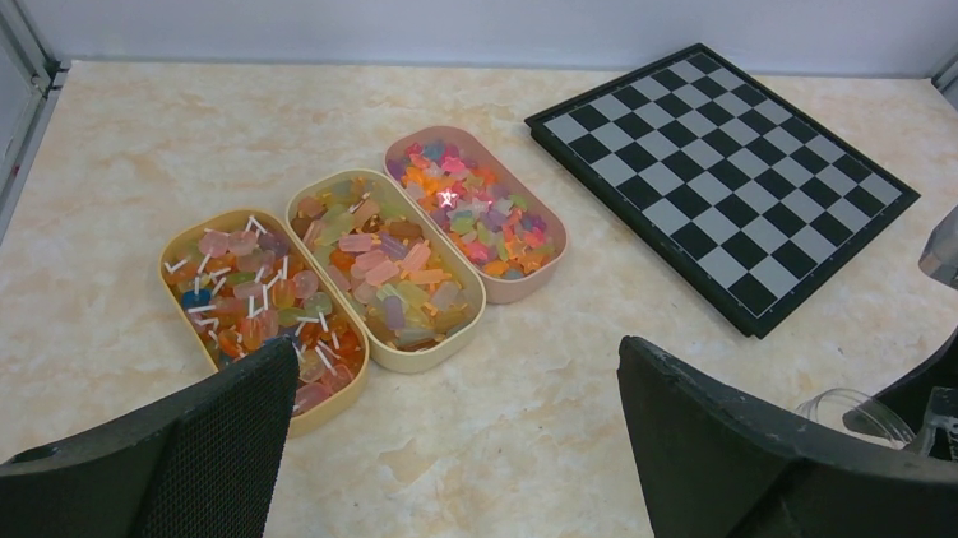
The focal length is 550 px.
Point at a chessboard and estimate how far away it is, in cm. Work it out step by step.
Location: (744, 190)
Opposite edges: (628, 76), (836, 269)
Apparent size = √((836 − 628)² + (269 − 76)²) = 284 px
True size ≈ 31.2 cm
Depth = focal length × true size ÷ apparent size = 550 × 31.2 ÷ 284 = 60.4 cm
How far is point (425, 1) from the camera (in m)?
0.62
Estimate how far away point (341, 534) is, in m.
0.37
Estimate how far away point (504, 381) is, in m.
0.44
